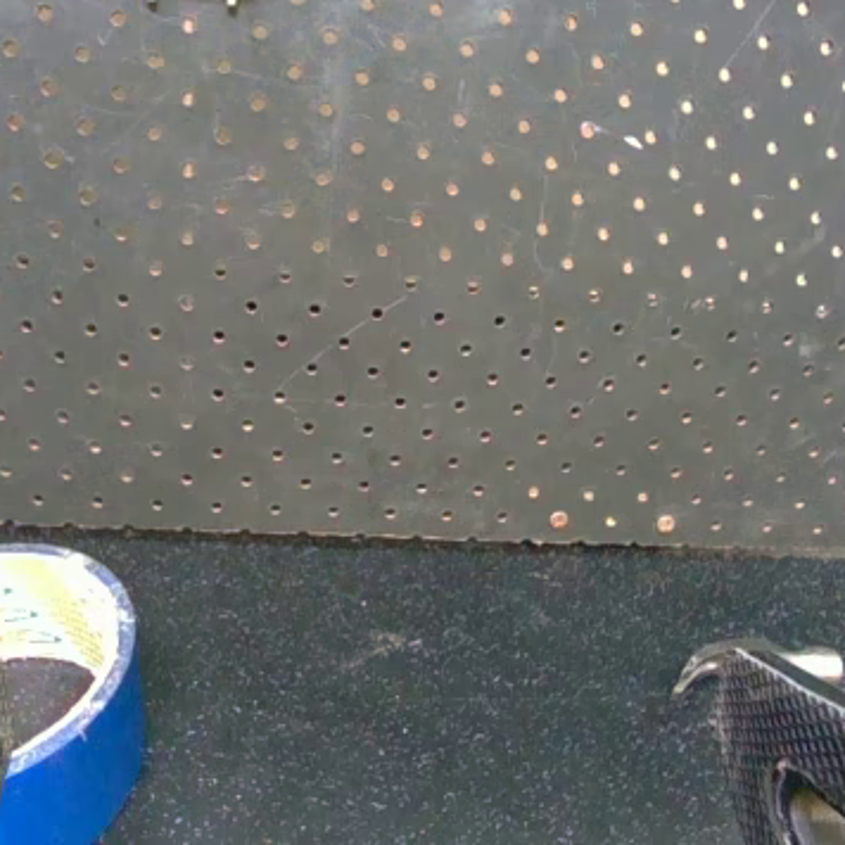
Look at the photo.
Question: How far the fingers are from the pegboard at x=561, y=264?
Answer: ~0.250 metres

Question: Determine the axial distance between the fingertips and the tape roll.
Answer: ~0.131 metres

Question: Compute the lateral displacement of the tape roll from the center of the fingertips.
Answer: 0.121 metres left

